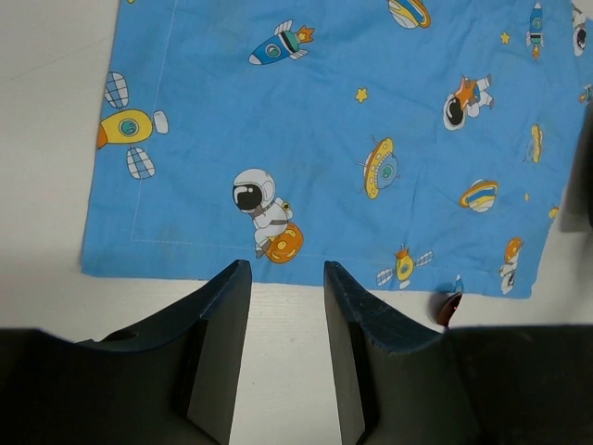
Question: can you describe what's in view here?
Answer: a blue cloth printed with astronauts, rockets, satellites and planets is spread on a pale surface. two black gripper fingers reach in from the bottom, and a small dark reddish object sits by the cloth's lower edge near the right finger. part of something dark shows at the right edge.

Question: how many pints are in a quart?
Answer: there are two pints in a quart.

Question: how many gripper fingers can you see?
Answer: two

Question: Let me know the depth of the point at [449, 309]. Give it in cm. Roughly is fine. Digits only.
Answer: 42

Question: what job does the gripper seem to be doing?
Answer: maybe handling or folding the cloth

